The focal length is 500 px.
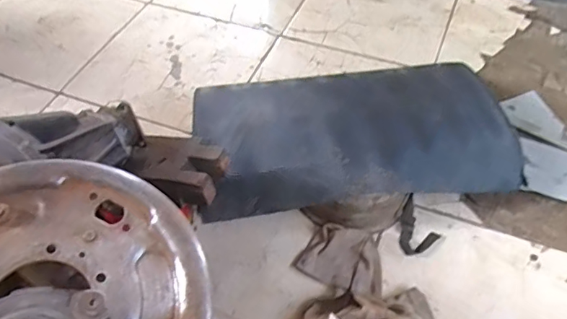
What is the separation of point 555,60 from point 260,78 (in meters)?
0.69

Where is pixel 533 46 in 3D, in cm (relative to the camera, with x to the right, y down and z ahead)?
(60.0, -27.1, 120.0)

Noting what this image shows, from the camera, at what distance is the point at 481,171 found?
0.91 m

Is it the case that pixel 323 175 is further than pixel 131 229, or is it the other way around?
pixel 323 175

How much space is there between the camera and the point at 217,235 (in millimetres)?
913

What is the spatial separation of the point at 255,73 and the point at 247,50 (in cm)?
8.0

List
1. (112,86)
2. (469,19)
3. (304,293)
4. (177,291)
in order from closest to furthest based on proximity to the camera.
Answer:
(177,291), (304,293), (112,86), (469,19)

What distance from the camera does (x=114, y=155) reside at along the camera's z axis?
712 millimetres

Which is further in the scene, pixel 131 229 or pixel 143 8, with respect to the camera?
pixel 143 8

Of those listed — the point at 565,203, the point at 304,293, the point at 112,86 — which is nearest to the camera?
the point at 304,293

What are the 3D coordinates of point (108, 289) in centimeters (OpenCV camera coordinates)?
(-16.6, 12.3, 47.5)

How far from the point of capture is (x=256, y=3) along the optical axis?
52.55 inches

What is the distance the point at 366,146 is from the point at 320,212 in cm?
14.1

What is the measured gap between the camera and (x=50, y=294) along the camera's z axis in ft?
1.40

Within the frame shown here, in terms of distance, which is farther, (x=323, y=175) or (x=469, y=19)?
(x=469, y=19)

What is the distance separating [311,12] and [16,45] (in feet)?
2.37

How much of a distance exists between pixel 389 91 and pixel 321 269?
0.37 m

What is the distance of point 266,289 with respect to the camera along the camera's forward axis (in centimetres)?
85.8

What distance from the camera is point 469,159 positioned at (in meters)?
0.91

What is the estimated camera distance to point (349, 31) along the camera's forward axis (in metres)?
1.26

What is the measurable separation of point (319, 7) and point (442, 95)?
47.1 centimetres

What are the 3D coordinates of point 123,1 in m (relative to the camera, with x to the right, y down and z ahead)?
(-0.412, -0.408, 1.288)

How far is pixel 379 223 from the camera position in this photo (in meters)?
0.93
